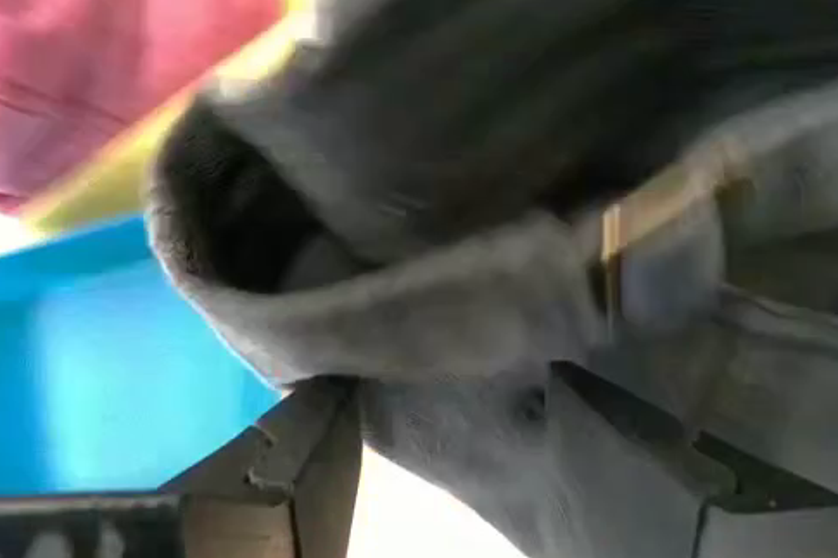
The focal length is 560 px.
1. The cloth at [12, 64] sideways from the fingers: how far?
left by 19.2 cm
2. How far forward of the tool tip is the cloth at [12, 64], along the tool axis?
17.4 cm
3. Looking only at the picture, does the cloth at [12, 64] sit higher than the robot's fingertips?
yes
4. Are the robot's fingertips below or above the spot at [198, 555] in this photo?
above
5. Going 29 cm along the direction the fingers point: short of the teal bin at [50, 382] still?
no
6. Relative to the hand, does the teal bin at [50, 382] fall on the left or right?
left
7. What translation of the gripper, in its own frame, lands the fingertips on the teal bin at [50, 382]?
left by 24.3 cm, down by 12.6 cm, forward by 21.7 cm
